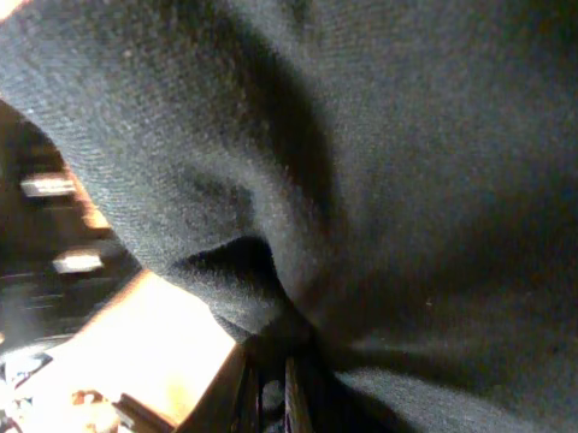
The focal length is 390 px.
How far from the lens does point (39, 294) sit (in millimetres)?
97

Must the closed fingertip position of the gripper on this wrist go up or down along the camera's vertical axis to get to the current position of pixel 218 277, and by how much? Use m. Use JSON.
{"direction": "up", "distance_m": 0.021}

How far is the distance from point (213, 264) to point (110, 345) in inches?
15.03

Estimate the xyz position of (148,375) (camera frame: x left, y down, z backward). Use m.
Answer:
(0.137, 0.155, -0.373)

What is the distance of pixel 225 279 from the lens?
0.276ft

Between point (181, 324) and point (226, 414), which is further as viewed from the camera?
point (181, 324)

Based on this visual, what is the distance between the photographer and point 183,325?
27.6 cm

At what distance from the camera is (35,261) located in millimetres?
96

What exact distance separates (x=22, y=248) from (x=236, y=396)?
0.228 ft

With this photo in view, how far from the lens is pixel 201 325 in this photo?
260 mm

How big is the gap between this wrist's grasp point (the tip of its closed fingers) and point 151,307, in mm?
225

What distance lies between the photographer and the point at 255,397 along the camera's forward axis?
75mm

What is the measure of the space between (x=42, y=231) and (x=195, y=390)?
0.879ft

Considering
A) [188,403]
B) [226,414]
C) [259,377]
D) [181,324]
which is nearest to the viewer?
[226,414]

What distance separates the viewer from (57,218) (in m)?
0.100

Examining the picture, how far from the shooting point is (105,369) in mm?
457

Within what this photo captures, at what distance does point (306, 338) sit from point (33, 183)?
78mm

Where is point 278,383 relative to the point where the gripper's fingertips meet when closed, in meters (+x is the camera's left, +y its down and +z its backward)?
(-0.002, 0.000, 0.013)

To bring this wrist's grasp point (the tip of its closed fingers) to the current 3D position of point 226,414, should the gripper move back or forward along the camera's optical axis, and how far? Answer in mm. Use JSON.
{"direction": "back", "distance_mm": 37}

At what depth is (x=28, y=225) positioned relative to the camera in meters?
0.095

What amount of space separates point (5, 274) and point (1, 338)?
1.6 centimetres

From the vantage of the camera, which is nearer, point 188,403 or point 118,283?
point 118,283

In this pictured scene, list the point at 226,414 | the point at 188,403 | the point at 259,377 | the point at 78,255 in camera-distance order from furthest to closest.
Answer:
the point at 188,403
the point at 78,255
the point at 259,377
the point at 226,414

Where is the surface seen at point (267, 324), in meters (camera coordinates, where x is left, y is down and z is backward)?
(0.005, 0.024, -0.087)

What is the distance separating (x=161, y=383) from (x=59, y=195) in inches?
12.35

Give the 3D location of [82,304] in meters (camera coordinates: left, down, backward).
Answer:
(0.056, 0.024, -0.103)

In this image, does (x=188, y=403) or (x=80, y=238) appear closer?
(x=80, y=238)
